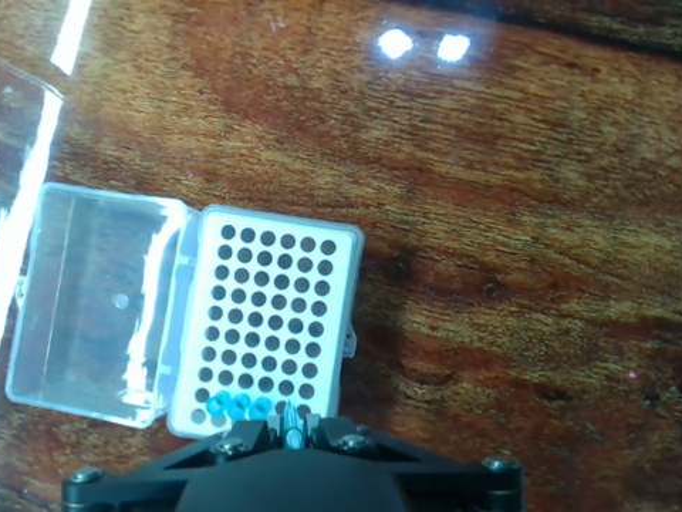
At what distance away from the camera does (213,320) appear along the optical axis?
1.063 feet

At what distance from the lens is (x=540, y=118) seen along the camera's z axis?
38.8cm

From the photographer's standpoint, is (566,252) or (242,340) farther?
(566,252)

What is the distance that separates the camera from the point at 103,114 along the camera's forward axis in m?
0.384

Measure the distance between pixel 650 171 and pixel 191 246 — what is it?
0.270m

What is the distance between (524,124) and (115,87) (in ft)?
0.812

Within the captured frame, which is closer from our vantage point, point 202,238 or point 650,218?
point 202,238

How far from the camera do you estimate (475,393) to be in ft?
1.255

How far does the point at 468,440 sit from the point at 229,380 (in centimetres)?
15.0

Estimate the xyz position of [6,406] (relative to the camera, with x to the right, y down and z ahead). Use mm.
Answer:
(-201, 90, 377)

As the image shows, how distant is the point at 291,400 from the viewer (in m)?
0.323

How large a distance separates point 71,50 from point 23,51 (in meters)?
0.030

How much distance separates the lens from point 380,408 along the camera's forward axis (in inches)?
15.00

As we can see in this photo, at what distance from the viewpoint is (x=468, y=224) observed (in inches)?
15.20

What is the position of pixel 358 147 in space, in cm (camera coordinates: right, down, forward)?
(1.1, -6.5, 38.6)

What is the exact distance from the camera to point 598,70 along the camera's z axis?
39.0cm

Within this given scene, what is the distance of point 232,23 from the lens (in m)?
0.387

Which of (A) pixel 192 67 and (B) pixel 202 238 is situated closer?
(B) pixel 202 238

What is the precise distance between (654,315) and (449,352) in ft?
0.393

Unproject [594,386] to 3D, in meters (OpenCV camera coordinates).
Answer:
(0.147, 0.075, 0.384)

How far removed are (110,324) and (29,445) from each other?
87 millimetres
